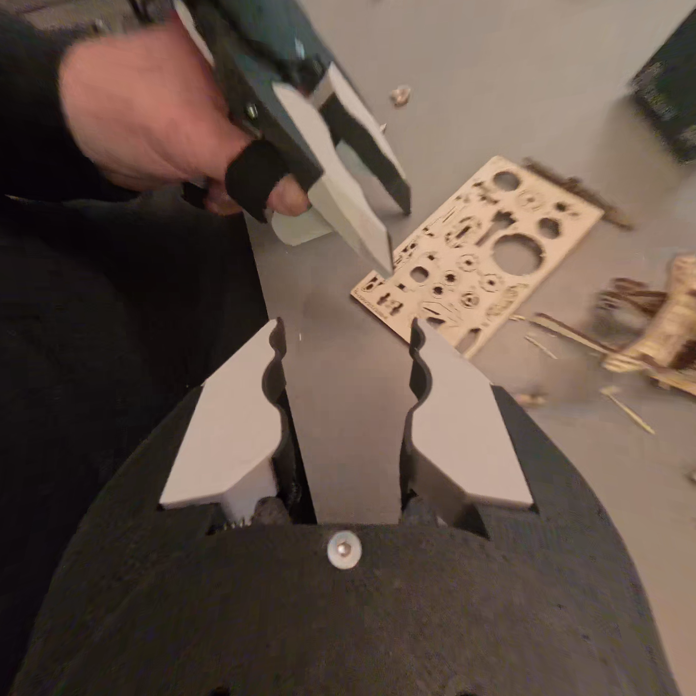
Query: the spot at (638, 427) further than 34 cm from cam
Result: nope
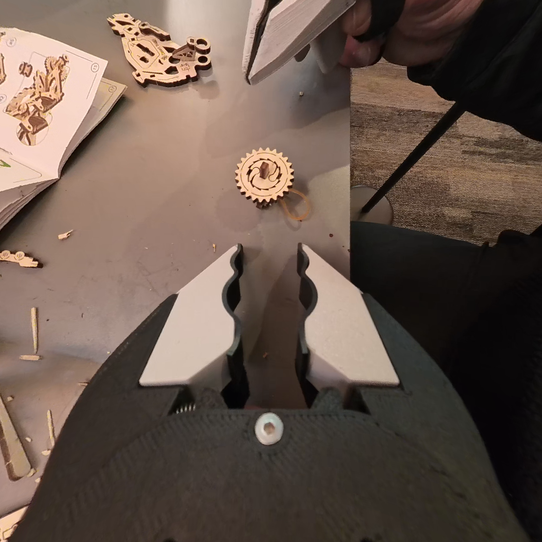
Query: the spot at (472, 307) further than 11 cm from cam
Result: yep
